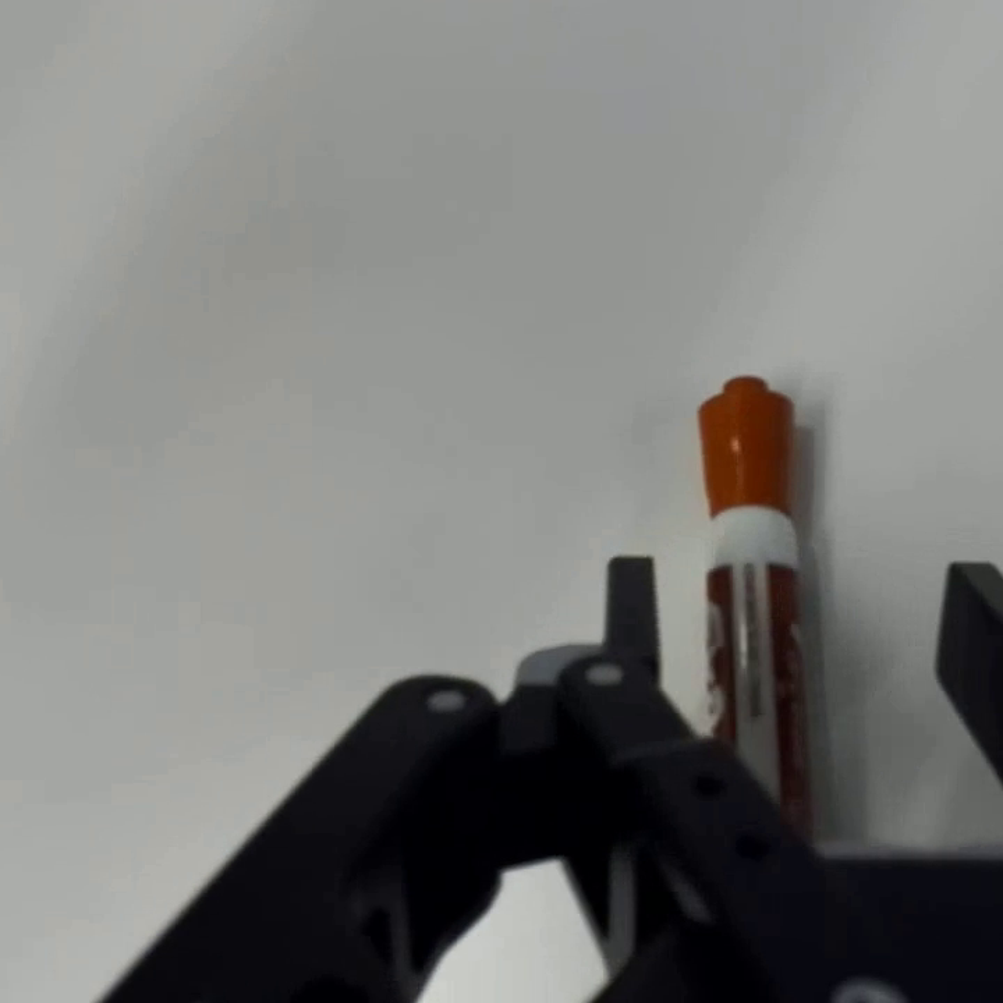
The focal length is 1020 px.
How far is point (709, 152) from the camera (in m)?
0.233
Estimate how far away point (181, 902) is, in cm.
20.4
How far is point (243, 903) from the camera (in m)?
0.087
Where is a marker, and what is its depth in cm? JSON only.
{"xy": [747, 415], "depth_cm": 19.4}
